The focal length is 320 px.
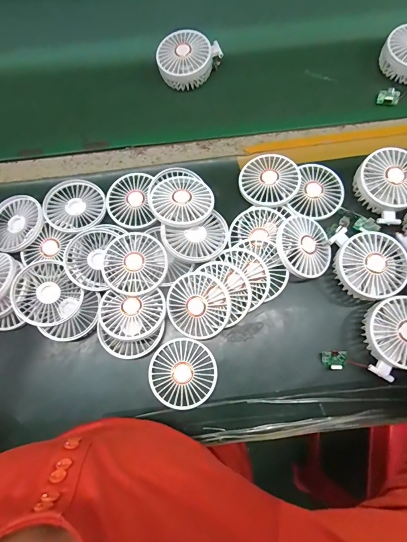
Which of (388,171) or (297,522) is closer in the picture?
(297,522)

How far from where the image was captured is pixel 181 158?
49.8 centimetres

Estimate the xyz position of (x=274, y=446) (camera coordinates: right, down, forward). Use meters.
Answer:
(0.213, 0.530, 0.961)

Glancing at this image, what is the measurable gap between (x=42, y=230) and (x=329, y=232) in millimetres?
413

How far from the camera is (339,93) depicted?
52.9cm

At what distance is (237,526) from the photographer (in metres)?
0.232

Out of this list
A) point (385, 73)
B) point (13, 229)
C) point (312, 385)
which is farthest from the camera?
point (385, 73)

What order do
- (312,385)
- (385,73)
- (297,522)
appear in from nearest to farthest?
(297,522) < (312,385) < (385,73)

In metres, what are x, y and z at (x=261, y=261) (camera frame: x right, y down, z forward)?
(0.076, -0.012, 0.416)

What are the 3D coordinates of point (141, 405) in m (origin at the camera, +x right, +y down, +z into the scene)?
(-0.081, 0.176, 0.418)

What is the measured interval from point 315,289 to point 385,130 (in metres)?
0.276

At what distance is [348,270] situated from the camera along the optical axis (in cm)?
40.8

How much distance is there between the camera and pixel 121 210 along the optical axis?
47.2cm

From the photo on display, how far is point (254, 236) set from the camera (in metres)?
0.441

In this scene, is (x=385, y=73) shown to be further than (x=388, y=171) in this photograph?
Yes

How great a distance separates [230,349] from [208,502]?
0.200m

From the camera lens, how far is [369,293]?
401 mm

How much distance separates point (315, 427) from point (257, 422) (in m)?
0.072

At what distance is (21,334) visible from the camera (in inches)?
17.95

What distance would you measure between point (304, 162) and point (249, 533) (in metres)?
0.446

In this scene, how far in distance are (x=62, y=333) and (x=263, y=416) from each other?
288mm

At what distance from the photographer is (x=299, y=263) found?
0.422m

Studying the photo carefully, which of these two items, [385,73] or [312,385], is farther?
[385,73]
